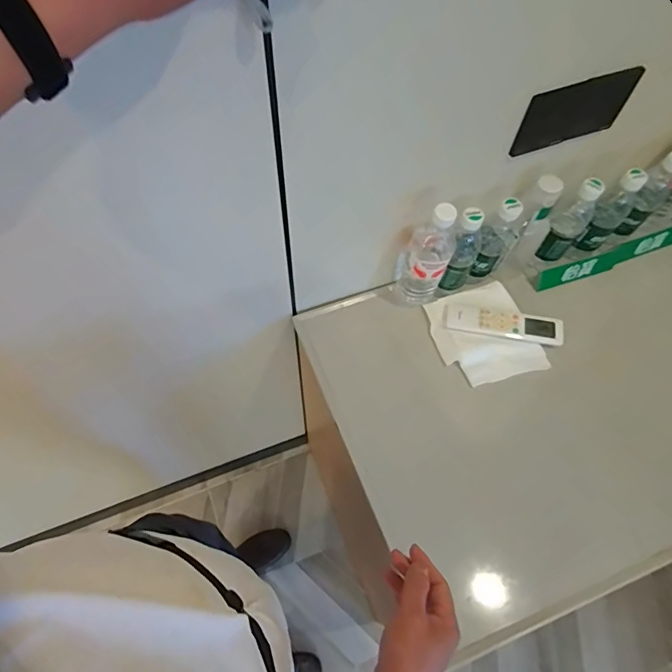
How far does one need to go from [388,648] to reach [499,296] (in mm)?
569

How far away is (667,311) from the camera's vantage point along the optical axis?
2.918 feet

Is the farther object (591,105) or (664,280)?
(664,280)

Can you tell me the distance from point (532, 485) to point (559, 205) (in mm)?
514

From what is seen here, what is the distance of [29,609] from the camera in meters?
0.215

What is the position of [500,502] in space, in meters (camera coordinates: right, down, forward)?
(0.315, 0.323, 0.883)

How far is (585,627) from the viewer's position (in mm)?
1261

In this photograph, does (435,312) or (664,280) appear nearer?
(435,312)

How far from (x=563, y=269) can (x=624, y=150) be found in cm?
20.4

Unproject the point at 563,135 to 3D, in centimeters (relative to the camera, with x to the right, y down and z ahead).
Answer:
(32.5, -28.7, 67.5)

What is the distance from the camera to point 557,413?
3.035ft

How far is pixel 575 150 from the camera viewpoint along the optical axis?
717 millimetres

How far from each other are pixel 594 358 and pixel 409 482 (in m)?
0.454

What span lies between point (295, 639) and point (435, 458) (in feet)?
2.156

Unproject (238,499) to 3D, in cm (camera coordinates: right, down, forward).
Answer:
(-29.4, 49.1, 133.1)

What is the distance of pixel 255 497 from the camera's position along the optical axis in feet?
4.386

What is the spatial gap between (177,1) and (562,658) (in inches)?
57.35

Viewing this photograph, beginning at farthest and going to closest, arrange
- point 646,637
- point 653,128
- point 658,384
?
point 646,637, point 658,384, point 653,128

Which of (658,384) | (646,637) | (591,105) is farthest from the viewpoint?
(646,637)

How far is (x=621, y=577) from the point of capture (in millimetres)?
609

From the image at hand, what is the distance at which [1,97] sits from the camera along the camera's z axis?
10.42 inches

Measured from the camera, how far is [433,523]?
91.9cm

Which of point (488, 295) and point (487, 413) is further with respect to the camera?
point (487, 413)
